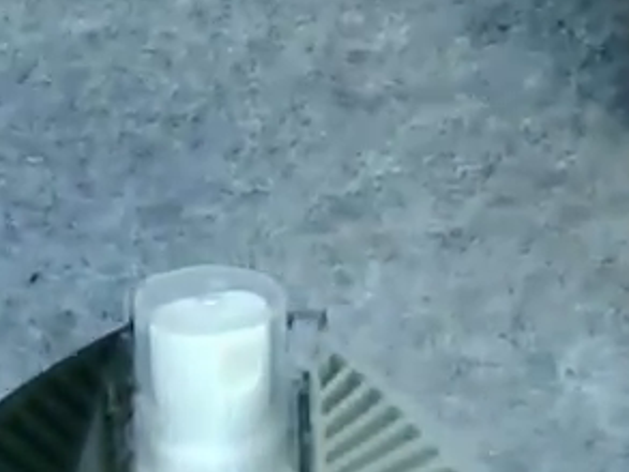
The point at (179, 228) has a depth from the camera of 14.8 cm.
The point at (531, 260) lies at roughly 15.2 cm from the camera.
From the viewpoint of this photo, the point at (84, 26) is 14.1 cm away.
The camera is separated from the point at (529, 264) by 15.2 cm.
The estimated distance from the point at (619, 237) to the point at (531, 260) is 1.3 cm.
